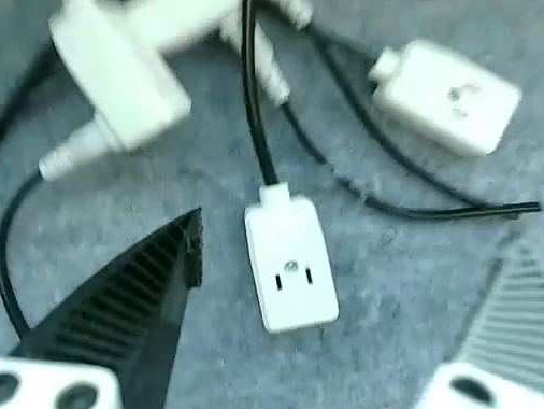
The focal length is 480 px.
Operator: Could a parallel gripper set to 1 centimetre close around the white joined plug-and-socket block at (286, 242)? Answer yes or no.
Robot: no
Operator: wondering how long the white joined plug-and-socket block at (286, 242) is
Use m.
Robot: At full length, the white joined plug-and-socket block at (286, 242) measures close to 0.054 metres.
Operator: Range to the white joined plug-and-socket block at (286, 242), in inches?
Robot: The white joined plug-and-socket block at (286, 242) lies at roughly 7.1 inches from the camera.
